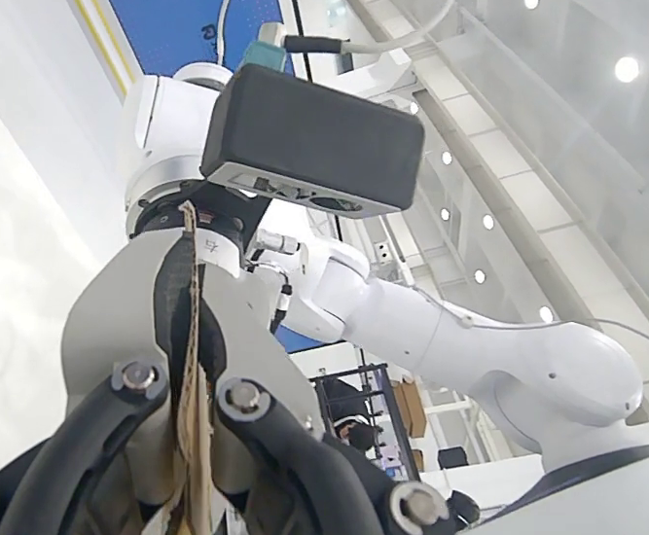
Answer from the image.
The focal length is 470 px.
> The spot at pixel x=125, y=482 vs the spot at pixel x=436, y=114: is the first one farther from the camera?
No.
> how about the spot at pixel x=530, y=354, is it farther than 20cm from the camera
Yes.
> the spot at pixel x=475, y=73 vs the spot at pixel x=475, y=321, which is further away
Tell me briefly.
The spot at pixel x=475, y=73 is farther.
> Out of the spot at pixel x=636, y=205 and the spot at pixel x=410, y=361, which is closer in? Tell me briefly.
It's the spot at pixel x=410, y=361.
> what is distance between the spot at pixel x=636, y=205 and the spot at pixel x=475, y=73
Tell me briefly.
My estimate is 221.7cm.
